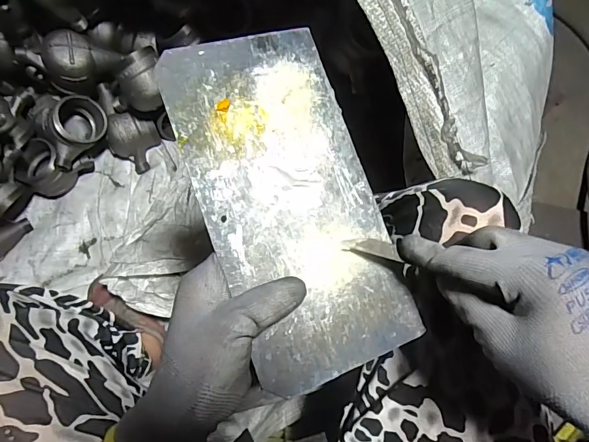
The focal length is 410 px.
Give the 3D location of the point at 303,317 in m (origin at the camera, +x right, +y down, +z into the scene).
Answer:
(0.006, 0.062, 0.263)

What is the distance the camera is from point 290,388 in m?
0.25

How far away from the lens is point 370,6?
41.4 cm

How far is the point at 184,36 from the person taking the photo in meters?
0.67

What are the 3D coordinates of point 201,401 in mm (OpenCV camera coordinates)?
(-51, 98, 222)

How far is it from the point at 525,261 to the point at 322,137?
152 millimetres

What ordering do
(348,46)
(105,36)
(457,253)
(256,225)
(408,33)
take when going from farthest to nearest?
(105,36), (348,46), (408,33), (256,225), (457,253)

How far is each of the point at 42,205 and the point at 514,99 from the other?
816 mm

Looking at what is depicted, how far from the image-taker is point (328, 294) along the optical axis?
10.63 inches

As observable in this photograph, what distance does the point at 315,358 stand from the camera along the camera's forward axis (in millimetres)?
261

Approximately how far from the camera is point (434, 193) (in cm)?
34.5

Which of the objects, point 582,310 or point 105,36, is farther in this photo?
point 105,36

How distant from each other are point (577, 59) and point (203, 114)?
105.1 cm

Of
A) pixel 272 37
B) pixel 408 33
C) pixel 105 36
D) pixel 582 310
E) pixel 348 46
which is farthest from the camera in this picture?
pixel 105 36

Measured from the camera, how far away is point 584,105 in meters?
0.94

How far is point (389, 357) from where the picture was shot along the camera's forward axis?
0.35m

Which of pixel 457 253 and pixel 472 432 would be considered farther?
pixel 472 432

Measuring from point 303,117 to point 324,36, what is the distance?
0.40 m

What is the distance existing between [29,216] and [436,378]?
76.1 cm

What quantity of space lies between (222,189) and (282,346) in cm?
10.6

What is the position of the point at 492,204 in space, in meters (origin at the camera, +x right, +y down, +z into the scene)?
(0.154, -0.013, 0.319)

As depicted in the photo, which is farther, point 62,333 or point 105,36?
point 105,36

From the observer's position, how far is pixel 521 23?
1.840 feet
